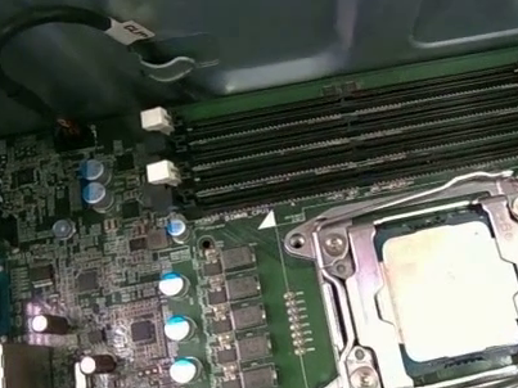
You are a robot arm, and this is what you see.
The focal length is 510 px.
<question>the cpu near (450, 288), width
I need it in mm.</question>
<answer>44 millimeters</answer>
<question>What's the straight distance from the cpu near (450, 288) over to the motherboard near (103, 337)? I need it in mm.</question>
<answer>119 millimeters</answer>
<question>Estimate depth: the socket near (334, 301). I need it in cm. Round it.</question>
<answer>17 centimeters</answer>
